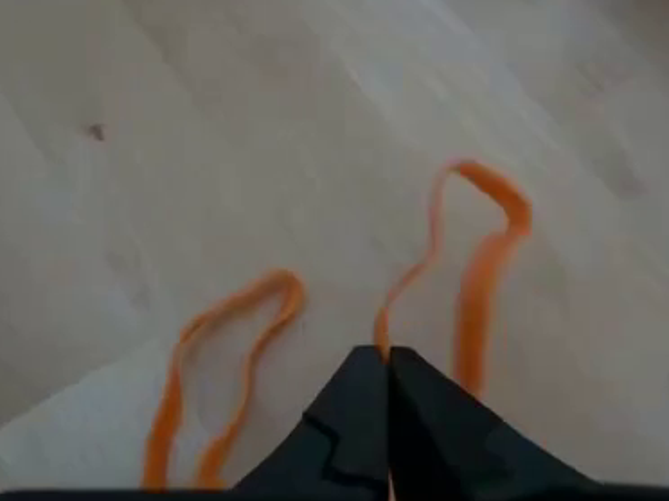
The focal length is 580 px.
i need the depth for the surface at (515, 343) 15.2 cm
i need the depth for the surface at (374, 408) 7.8 cm
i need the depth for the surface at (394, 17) 18.8 cm
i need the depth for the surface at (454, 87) 18.0 cm
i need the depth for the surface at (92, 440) 13.3 cm
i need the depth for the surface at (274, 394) 14.1 cm
